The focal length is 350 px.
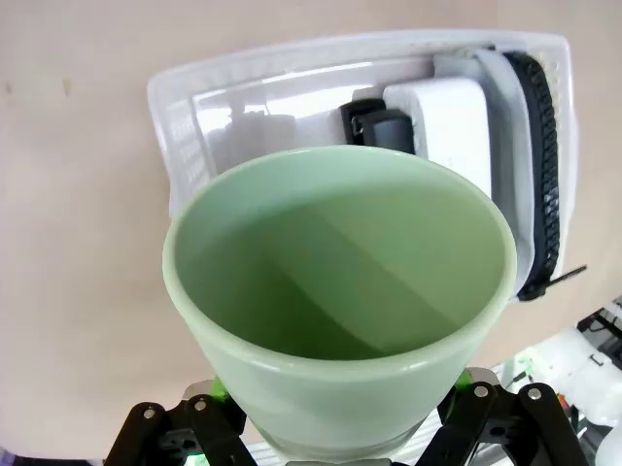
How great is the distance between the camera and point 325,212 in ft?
0.402

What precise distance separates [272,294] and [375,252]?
41 millimetres

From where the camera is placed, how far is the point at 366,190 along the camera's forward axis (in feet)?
0.383

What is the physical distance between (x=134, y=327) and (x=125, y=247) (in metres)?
0.079

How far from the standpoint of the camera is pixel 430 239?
11.1 cm

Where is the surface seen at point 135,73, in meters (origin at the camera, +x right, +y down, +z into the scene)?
(-0.125, -0.118, 0.210)

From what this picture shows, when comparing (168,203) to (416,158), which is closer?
(416,158)

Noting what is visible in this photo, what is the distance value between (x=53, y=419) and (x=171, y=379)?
194mm

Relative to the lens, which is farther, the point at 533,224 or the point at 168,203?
the point at 168,203

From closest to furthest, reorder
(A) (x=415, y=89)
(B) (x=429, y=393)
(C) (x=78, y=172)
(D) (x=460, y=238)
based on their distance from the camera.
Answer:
(B) (x=429, y=393)
(D) (x=460, y=238)
(A) (x=415, y=89)
(C) (x=78, y=172)

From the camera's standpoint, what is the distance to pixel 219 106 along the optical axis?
232 mm

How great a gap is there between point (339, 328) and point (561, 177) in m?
0.237

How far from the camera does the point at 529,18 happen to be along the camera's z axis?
0.806ft

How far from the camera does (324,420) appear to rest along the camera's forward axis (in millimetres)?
70

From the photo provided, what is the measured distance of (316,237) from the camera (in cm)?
12.7

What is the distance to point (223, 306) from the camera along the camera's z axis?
0.352 feet

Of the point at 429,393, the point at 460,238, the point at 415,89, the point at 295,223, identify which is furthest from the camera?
the point at 415,89

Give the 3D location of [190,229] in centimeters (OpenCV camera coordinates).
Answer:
(-3.3, -0.2, 9.2)

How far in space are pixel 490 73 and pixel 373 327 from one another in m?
0.173

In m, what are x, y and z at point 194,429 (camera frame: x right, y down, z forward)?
(-0.033, 0.054, 0.086)

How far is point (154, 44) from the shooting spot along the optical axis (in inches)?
8.07

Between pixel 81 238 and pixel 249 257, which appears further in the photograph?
pixel 81 238

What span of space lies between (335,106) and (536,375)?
2.194ft
